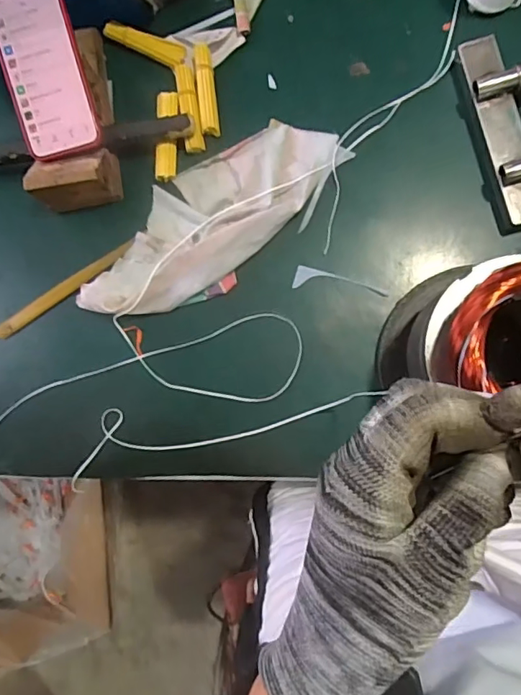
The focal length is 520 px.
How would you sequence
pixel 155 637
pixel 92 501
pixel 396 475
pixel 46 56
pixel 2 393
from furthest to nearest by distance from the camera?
pixel 155 637 > pixel 92 501 > pixel 2 393 > pixel 46 56 > pixel 396 475

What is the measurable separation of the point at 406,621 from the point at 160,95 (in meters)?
0.576

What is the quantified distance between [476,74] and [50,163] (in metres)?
0.451

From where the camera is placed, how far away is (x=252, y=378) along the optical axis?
1.919 feet

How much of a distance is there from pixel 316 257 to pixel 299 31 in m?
0.257

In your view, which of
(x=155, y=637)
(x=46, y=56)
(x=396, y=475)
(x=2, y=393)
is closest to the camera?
(x=396, y=475)

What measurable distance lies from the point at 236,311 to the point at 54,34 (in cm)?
33.7

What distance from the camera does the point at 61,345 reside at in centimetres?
59.4

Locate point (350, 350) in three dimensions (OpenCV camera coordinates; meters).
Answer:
(0.095, 0.003, 0.554)

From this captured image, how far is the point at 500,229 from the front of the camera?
0.540 m

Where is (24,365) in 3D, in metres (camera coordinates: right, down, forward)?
(-0.271, 0.020, 0.601)

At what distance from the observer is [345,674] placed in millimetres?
195

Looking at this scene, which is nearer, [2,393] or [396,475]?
[396,475]

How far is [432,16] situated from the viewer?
0.568 meters

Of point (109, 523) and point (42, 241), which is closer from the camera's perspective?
point (42, 241)

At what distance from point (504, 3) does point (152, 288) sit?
0.479m

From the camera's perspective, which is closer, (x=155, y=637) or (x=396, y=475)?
(x=396, y=475)

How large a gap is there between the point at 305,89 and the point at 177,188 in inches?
7.05

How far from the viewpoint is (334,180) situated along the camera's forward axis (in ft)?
1.860

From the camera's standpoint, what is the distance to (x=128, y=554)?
125.6cm

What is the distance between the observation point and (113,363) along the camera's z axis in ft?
1.902

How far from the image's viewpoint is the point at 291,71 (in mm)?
583

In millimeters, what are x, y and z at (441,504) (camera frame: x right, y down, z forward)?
(68, 59, 197)
